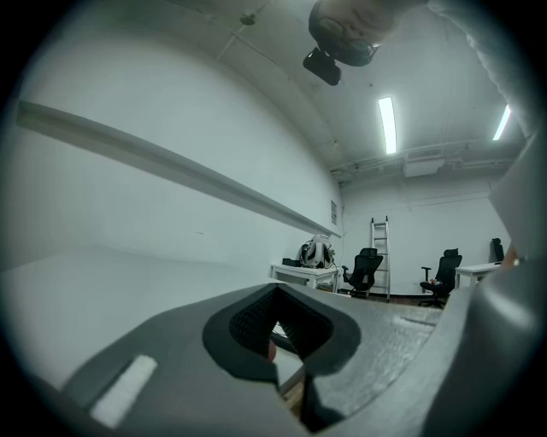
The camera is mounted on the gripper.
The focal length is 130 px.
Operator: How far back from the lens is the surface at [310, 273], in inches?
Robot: Approx. 42.5in
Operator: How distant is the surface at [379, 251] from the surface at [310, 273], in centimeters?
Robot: Approx. 241.1cm
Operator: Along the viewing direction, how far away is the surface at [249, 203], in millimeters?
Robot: Approx. 1308mm
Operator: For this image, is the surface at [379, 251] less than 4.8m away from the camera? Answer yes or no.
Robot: Yes
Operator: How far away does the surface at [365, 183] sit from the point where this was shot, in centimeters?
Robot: Approx. 299.4cm
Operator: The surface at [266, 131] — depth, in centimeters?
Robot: Approx. 142.2cm
